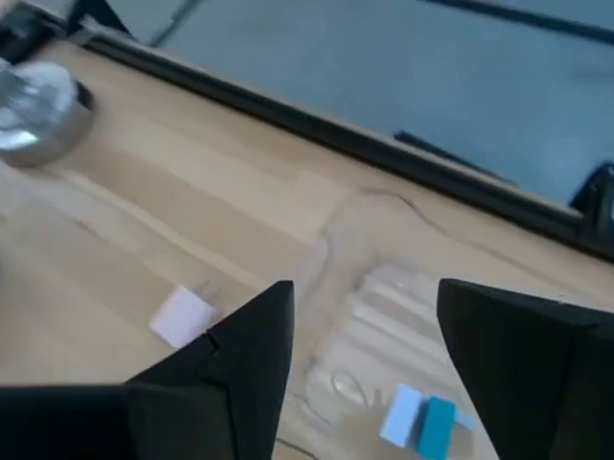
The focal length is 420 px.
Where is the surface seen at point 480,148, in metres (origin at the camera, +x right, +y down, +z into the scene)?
(0.580, -0.271, 1.353)

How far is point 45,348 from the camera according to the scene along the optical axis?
1.297 ft

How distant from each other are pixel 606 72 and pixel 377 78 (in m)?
0.800

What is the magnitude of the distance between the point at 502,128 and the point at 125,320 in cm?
135.1

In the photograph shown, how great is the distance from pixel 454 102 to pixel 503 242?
1242 millimetres

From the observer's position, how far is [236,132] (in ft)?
1.499

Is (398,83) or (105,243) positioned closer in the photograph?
(105,243)

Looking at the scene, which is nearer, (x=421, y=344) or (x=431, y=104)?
(x=421, y=344)

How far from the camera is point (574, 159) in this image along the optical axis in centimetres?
127.6

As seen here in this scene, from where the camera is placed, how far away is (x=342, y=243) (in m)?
0.379

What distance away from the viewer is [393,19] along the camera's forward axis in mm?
1665

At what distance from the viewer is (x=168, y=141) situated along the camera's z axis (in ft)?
1.543

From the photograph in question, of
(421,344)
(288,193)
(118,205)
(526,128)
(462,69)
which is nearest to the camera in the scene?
(421,344)

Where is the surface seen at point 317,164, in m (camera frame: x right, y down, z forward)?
(0.012, -0.066, 0.420)

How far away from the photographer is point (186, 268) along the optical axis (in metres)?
0.400

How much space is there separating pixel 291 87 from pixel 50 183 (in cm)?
126.4

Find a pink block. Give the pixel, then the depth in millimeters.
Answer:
(184,313), 354 millimeters

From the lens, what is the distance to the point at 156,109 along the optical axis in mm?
494
